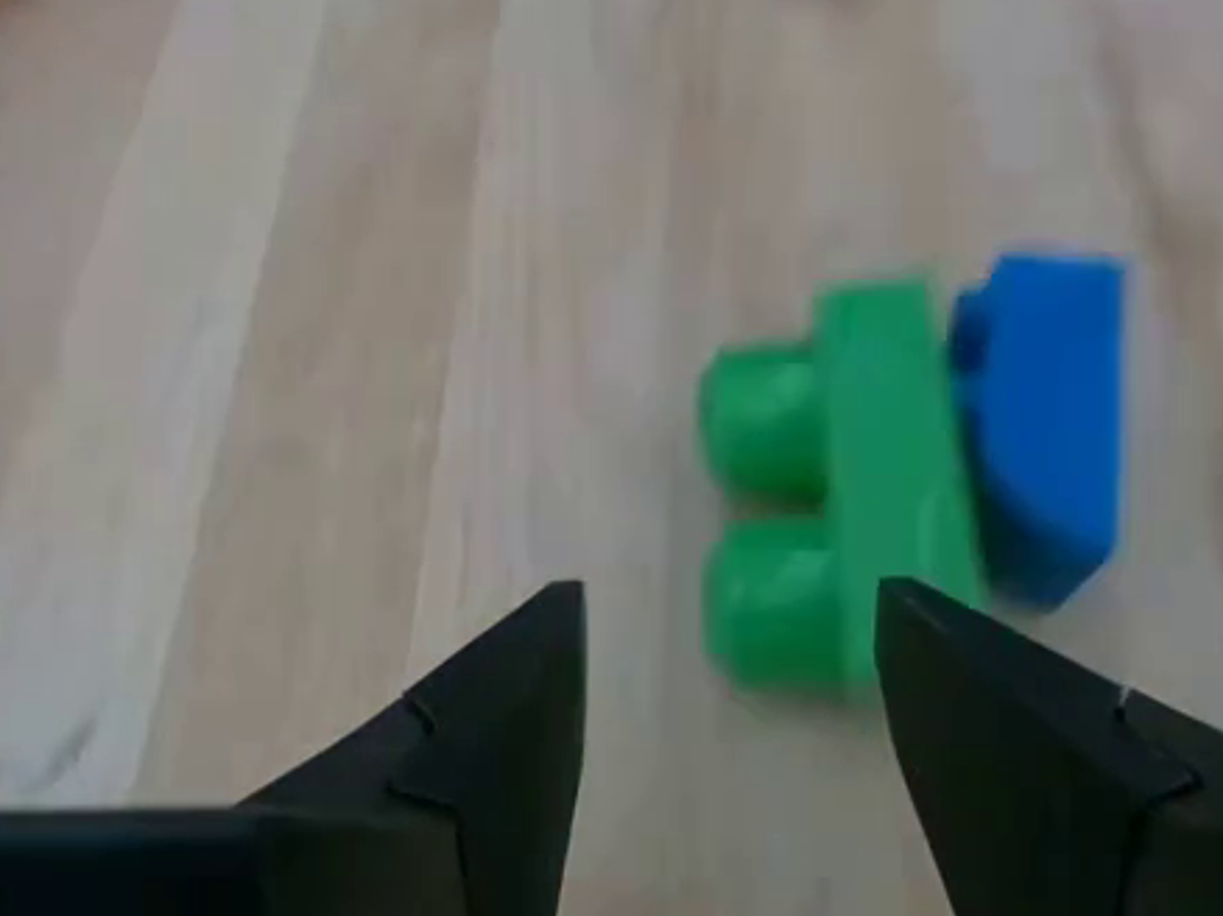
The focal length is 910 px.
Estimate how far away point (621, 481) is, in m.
0.175
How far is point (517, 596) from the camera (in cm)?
17.0
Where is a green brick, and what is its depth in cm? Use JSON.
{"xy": [839, 484], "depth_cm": 13.2}
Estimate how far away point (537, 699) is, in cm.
7.6
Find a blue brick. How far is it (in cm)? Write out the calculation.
Pixel: (1048, 417)
Opposite edges: (1037, 255), (1037, 607)
Span in pixels = 607 - 255 = 352 px
Actual span ~ 5.5 cm
Distance = focal length * actual span / span in pixels = 910 * 5.5 / 352 = 14.2 cm
